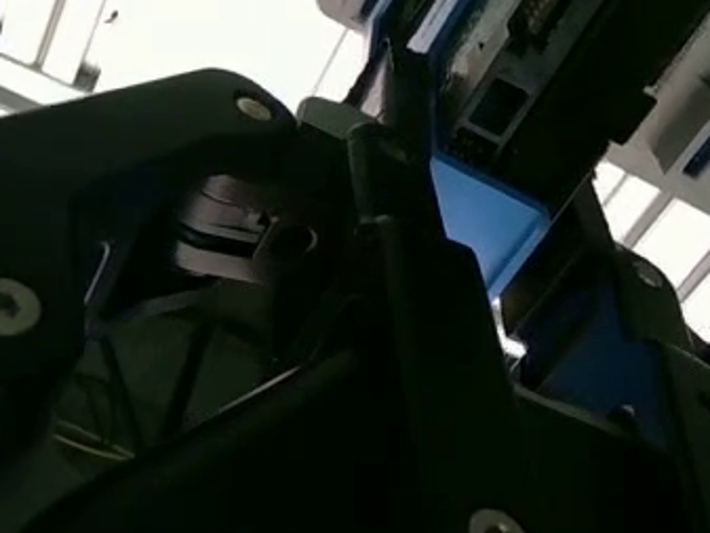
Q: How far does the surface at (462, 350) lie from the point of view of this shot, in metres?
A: Roughly 0.082 metres from the viewpoint.
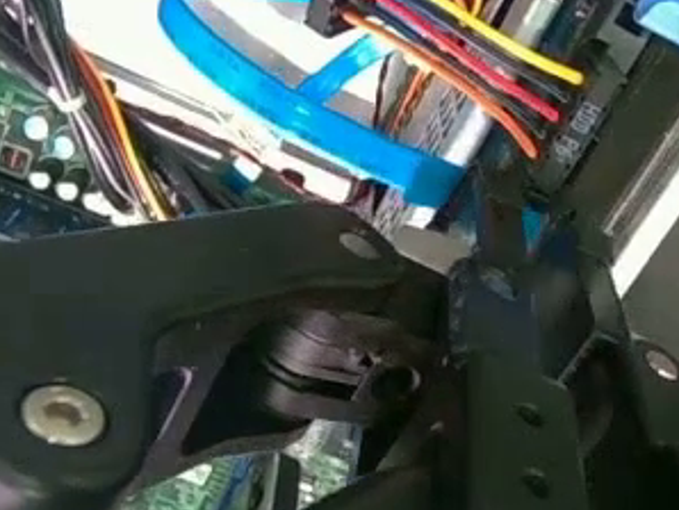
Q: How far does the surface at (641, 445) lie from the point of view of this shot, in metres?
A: Roughly 0.102 metres from the viewpoint.
